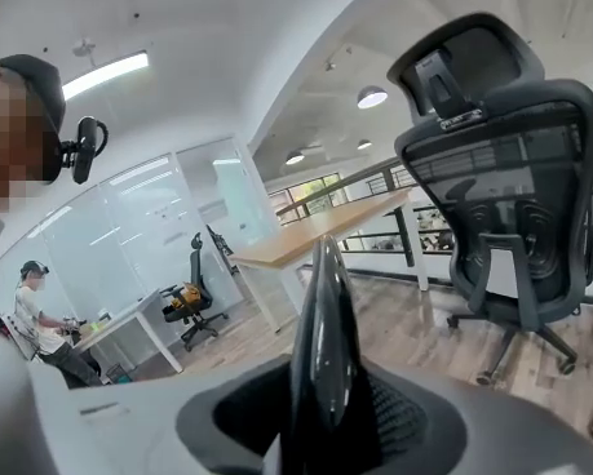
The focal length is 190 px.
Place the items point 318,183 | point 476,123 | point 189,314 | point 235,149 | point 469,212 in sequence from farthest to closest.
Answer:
point 318,183 > point 235,149 > point 189,314 > point 469,212 > point 476,123

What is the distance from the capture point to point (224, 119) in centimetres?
290.4

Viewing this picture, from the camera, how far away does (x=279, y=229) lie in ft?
10.54

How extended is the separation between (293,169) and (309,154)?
759 mm

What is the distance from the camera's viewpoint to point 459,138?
33.1 centimetres

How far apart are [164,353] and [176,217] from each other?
1.74m

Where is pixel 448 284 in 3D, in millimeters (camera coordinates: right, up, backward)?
(1070, -316, -1088)

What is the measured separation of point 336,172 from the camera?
6.27 m

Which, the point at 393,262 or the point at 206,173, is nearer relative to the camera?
the point at 393,262

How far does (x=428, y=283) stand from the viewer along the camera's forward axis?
3.966ft

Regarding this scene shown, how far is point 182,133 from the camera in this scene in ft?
8.62

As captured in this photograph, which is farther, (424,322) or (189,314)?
(189,314)

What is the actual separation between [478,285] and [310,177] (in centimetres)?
566.8

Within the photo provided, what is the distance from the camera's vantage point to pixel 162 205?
8.134ft

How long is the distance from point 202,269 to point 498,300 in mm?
2987

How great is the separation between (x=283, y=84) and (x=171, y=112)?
1905mm

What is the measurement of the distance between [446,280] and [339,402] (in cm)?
147.7

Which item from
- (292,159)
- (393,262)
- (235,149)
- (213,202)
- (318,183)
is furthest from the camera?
(318,183)

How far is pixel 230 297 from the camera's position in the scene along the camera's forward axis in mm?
2756

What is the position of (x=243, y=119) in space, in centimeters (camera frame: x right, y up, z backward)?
(-88.7, 190.7, -294.1)

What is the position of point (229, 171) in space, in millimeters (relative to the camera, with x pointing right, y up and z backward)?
(-1163, 1147, -3280)

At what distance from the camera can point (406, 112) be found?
4.75m

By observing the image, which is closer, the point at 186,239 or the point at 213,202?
the point at 186,239
